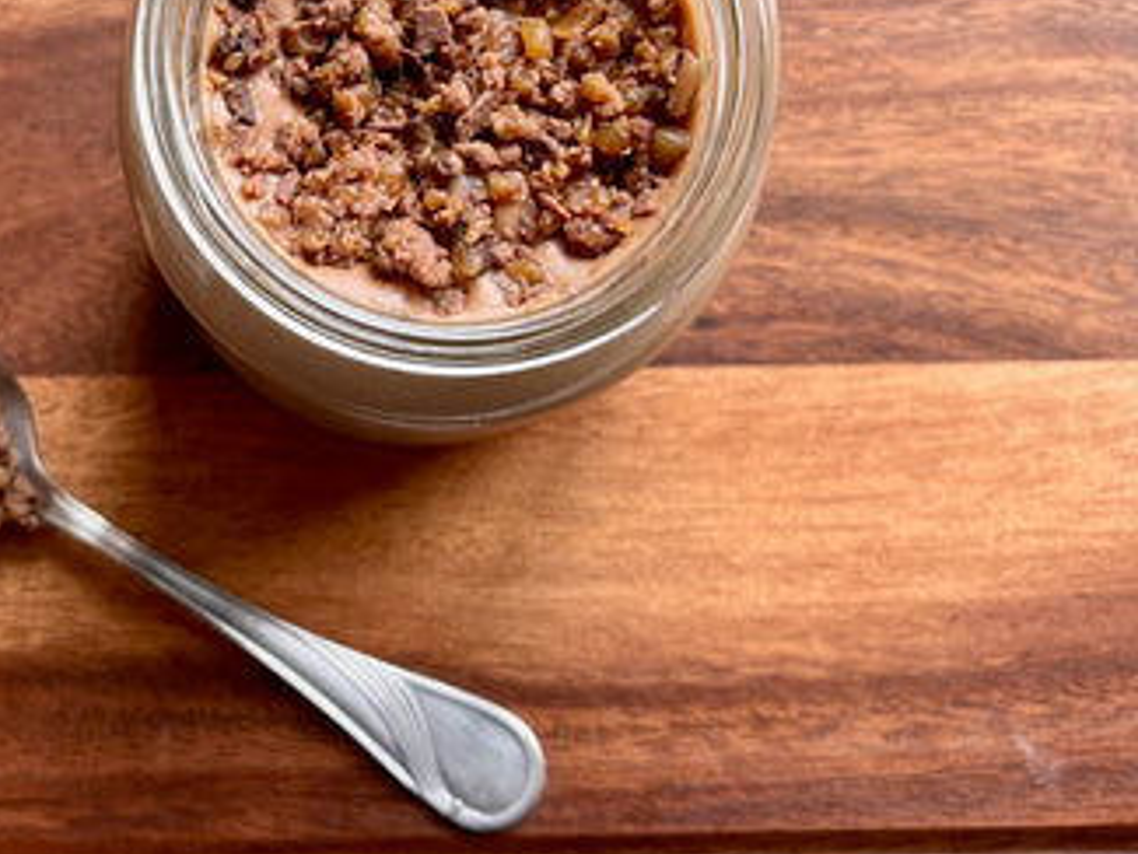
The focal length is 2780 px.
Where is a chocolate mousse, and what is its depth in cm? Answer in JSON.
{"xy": [453, 75], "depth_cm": 37.6}
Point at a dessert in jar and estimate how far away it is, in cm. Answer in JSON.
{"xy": [446, 89], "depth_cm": 37.4}
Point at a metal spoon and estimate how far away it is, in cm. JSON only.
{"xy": [313, 666], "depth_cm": 41.3}
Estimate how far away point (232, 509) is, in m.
0.421
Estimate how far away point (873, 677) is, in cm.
42.2
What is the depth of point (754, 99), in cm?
36.9
